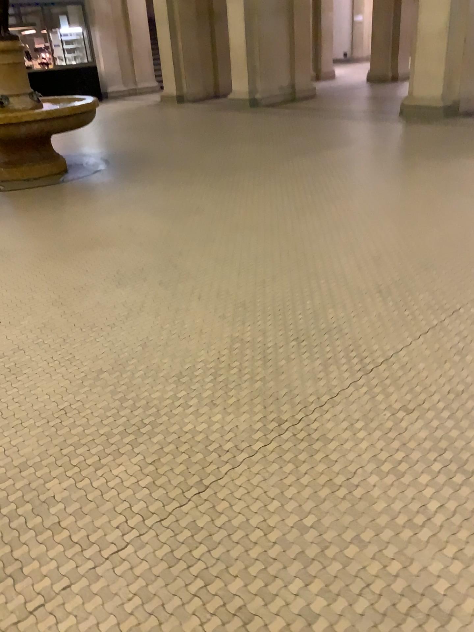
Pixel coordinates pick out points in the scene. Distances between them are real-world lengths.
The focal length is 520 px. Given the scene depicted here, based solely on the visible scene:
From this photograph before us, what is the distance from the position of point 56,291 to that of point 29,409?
126cm

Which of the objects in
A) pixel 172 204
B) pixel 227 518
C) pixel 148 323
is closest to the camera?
pixel 227 518

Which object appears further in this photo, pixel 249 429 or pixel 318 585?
pixel 249 429

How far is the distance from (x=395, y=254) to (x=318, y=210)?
1.12 meters

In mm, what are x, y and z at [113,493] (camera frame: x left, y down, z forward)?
(415, 626, 1779)

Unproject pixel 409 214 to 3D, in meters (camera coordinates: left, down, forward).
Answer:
(-1.38, -0.75, 4.18)

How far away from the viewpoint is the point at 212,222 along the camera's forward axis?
4.34 m

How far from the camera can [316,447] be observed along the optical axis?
1914 mm

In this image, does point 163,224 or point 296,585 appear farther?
point 163,224

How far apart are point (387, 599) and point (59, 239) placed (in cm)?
366

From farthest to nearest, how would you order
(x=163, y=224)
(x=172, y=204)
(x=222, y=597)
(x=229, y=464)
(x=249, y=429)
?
(x=172, y=204) > (x=163, y=224) > (x=249, y=429) > (x=229, y=464) > (x=222, y=597)

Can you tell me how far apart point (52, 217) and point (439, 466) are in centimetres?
410

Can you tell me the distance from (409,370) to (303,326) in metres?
0.61

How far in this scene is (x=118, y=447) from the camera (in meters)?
1.99

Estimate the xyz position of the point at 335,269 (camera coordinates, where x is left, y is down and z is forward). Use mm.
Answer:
(-632, -253, 3324)

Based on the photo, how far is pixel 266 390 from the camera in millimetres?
2236

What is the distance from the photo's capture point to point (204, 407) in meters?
2.17

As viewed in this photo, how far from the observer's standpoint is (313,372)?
7.60 ft

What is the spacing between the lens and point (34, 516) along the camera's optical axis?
1.72 m

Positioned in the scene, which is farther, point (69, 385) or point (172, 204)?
point (172, 204)

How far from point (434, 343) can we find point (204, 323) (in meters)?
1.15

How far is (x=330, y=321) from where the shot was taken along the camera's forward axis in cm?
272

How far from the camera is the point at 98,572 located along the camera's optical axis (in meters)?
1.52
